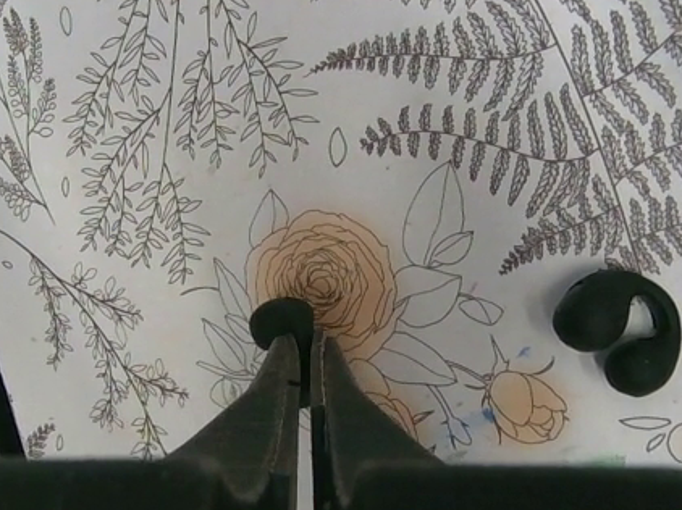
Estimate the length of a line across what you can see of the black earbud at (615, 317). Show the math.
Real span ≈ 2.7 cm
Edge pixels: (577, 283), (673, 369)
Span in pixels = √((673 - 577)² + (369 - 283)²) = 129 px
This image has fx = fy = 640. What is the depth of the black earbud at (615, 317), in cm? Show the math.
Depth = focal length · real span / span in pixels = 640 · 2.7 / 129 = 13.4 cm
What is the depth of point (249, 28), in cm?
16.2
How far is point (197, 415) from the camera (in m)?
0.180
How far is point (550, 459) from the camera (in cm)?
14.9
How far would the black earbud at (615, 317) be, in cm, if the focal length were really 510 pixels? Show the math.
Depth = focal length · real span / span in pixels = 510 · 2.7 / 129 = 10.7 cm
